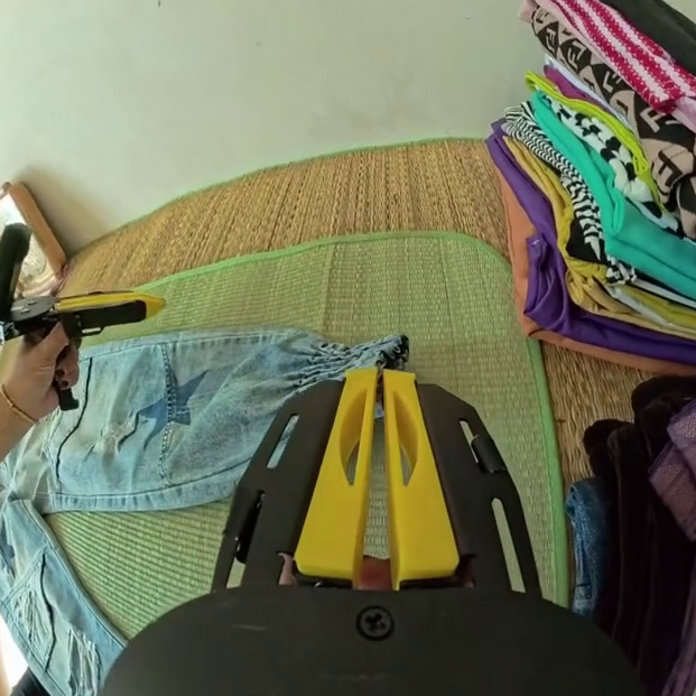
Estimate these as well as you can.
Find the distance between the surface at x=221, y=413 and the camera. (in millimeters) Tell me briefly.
The estimated depth of the surface at x=221, y=413 from the camera is 221 millimeters.
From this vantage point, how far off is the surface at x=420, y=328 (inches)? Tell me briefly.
The camera sees the surface at x=420, y=328 at a depth of 8.7 inches.
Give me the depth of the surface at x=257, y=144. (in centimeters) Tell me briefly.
The estimated depth of the surface at x=257, y=144 from the camera is 38.7 centimeters.
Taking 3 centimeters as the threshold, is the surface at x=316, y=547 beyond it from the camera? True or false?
True
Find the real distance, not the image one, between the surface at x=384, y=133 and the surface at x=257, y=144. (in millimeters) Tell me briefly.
From the surface at x=384, y=133 to the surface at x=257, y=144 it is 176 millimeters.
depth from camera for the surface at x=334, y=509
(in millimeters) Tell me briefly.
The camera sees the surface at x=334, y=509 at a depth of 66 millimeters.
